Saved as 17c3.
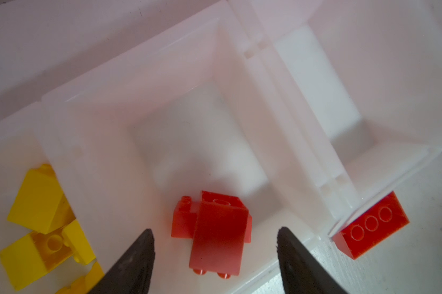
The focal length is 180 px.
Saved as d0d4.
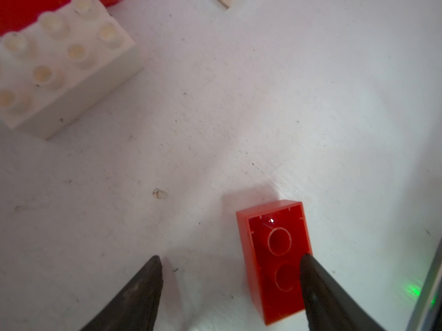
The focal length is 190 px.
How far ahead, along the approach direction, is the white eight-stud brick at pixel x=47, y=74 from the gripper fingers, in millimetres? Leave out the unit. 29
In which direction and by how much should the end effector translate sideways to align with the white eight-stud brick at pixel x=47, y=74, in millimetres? 78 to the left
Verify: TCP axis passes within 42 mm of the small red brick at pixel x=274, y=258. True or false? true
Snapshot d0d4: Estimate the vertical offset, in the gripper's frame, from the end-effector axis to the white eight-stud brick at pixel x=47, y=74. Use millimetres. 83 up
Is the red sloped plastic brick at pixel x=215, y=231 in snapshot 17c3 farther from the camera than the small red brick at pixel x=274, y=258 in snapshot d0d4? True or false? true
